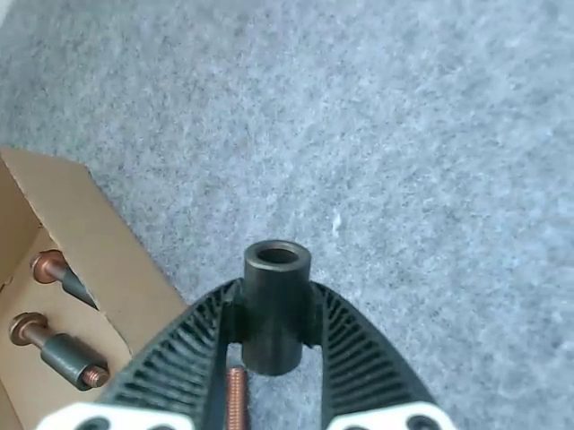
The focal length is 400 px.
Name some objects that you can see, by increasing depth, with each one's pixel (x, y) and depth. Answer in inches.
copper bolt: [237, 417], 7.2 in
cardboard box: [46, 202], 7.9 in
copper bolt: [94, 376], 8.5 in
copper bolt: [48, 266], 9.3 in
copper bolt: [26, 329], 9.5 in

